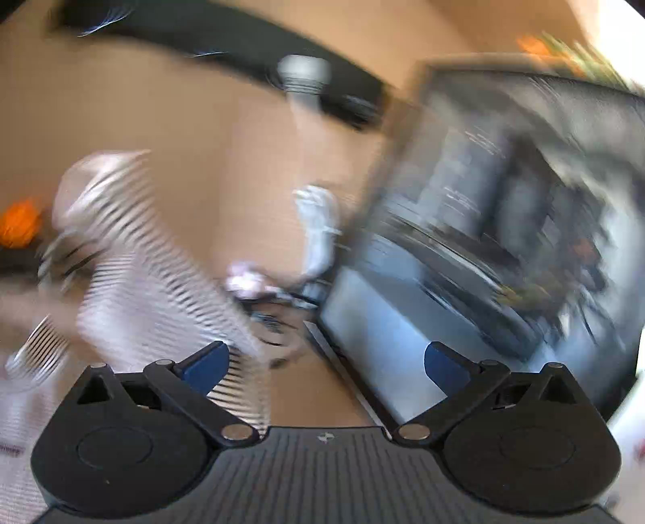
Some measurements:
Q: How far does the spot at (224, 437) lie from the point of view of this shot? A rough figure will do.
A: 5cm.
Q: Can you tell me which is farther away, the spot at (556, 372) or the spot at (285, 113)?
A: The spot at (285, 113), it's more distant.
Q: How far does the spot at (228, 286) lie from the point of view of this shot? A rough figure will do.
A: The depth is 40cm.
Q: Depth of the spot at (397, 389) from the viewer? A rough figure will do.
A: It's 28cm away.
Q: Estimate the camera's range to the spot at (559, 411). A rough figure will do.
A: Maybe 5cm.
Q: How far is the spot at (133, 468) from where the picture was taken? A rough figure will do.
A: I'd estimate 4cm.
